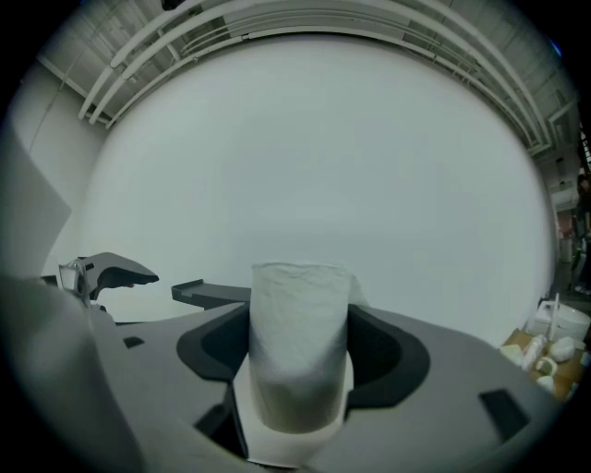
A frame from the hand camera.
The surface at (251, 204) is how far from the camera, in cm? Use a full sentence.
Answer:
The estimated depth of the surface at (251, 204) from the camera is 27.1 cm.
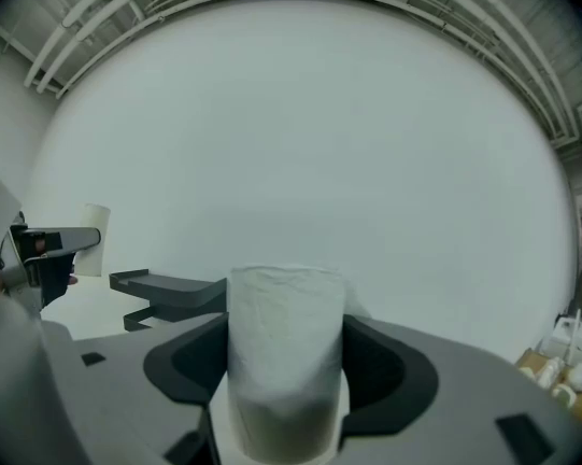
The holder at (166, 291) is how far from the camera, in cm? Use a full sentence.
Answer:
The estimated depth of the holder at (166, 291) from the camera is 15.2 cm.
